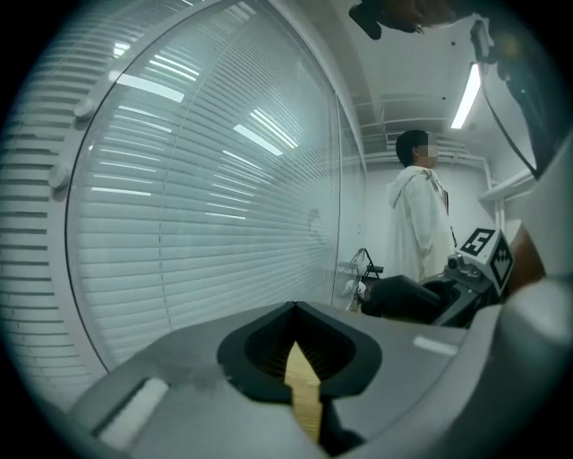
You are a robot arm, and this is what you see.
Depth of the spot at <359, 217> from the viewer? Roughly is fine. Its depth is about 1.86 meters.
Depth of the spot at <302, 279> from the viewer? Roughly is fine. Its depth is about 0.58 meters.
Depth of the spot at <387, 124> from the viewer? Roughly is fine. Its depth is about 1.96 meters.
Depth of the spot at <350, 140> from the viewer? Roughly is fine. Its depth is about 1.37 meters.
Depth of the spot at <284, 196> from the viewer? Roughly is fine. Its depth is about 0.45 meters.
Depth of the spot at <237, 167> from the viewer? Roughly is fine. Its depth is about 0.31 meters.
